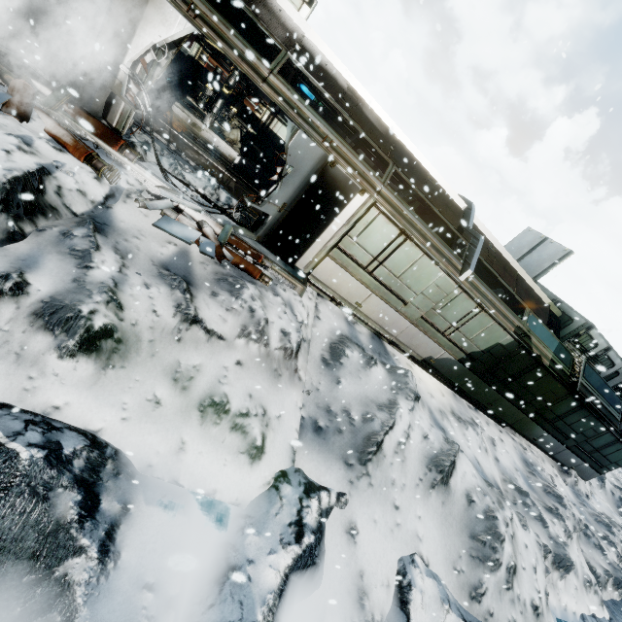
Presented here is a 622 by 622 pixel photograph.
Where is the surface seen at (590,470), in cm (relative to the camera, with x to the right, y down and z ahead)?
(1343, 768, 1495)

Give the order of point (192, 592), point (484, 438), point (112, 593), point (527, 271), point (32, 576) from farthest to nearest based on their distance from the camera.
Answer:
1. point (527, 271)
2. point (484, 438)
3. point (192, 592)
4. point (112, 593)
5. point (32, 576)

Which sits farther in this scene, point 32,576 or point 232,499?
point 232,499

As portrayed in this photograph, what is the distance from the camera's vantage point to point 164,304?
4801 millimetres

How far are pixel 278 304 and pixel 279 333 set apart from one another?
86 centimetres

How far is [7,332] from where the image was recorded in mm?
3631

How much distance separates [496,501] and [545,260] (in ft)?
42.5

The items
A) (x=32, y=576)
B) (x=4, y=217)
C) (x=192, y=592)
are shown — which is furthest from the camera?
(x=4, y=217)

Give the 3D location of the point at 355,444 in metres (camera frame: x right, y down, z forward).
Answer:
(0.89, 2.69, 6.27)

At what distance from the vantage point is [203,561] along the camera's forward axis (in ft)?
12.8

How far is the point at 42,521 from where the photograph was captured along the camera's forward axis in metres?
2.87

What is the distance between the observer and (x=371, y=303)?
9398mm

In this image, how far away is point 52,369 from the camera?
148 inches

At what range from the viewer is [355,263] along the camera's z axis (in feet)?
28.4

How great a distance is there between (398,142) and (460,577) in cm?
1101

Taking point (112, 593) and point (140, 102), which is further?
point (140, 102)

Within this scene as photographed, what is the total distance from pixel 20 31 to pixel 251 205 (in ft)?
16.8

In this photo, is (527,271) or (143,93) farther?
(527,271)

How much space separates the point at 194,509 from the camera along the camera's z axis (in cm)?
418

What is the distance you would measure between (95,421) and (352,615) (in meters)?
4.51

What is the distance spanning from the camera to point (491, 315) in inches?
383

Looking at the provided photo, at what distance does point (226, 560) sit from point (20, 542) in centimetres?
220

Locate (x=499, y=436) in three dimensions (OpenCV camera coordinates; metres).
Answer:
(7.19, 4.82, 11.90)
